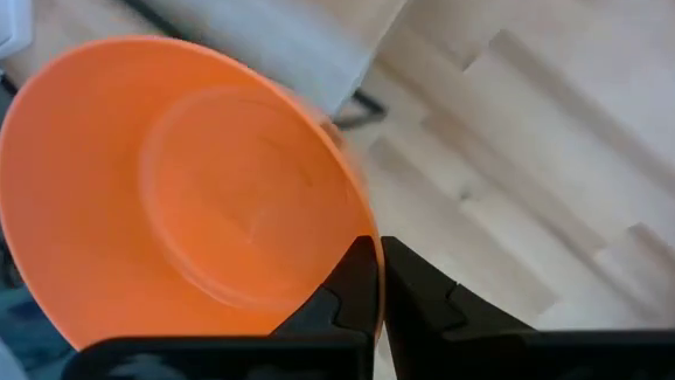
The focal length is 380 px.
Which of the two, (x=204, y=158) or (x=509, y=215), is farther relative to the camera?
(x=509, y=215)

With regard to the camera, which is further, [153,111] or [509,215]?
[509,215]

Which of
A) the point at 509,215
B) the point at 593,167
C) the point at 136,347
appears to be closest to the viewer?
the point at 136,347

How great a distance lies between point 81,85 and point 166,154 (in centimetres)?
3.8

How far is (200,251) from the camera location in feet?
0.508

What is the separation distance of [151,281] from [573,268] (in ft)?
1.075

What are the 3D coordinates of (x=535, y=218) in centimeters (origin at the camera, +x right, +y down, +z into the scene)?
(17.1, 2.4, 32.2)

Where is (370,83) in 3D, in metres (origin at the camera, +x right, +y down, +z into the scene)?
(0.031, -0.096, 0.346)

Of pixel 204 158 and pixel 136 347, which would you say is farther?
pixel 204 158

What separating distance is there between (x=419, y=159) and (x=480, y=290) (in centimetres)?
13.6

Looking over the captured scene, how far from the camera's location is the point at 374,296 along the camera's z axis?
0.072 metres

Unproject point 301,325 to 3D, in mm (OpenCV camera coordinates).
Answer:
(-6, 22, 60)

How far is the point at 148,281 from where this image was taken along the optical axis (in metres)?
0.148

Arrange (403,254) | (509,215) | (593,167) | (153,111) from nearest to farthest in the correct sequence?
(403,254), (153,111), (593,167), (509,215)

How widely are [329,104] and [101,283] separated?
135mm

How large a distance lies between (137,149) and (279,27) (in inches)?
4.29

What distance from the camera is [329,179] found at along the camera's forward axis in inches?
5.20

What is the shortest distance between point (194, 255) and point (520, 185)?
27.3cm

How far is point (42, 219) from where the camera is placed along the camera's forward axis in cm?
12.6

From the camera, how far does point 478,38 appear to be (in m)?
0.307

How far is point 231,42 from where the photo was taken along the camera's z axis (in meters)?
0.223

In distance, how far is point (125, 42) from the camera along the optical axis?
0.102 meters

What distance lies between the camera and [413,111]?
339 mm
